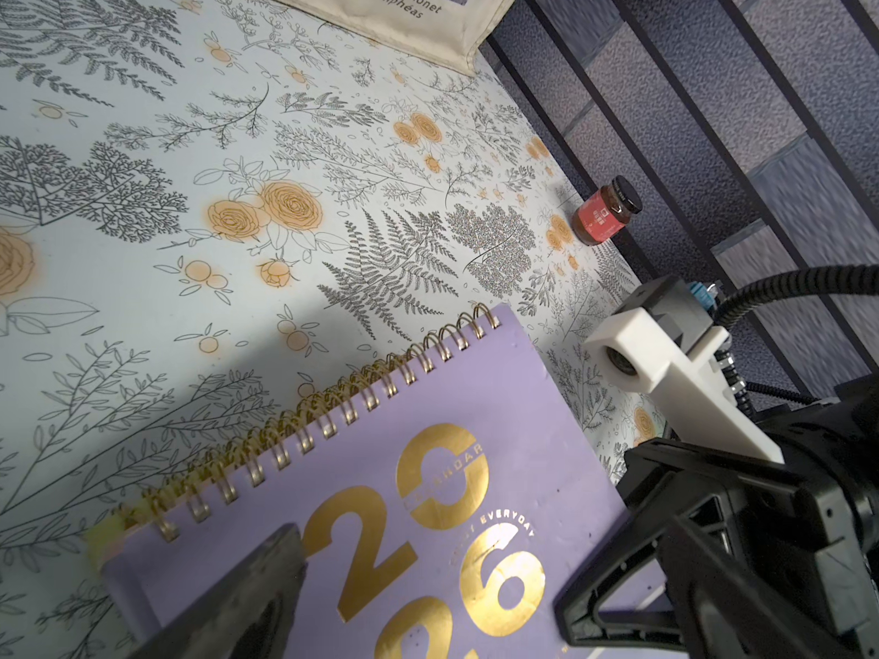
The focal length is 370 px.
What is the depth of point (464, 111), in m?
0.50
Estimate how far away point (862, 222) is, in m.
0.51
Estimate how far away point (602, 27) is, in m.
0.58
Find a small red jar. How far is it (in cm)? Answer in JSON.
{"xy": [602, 216], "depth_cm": 51.6}
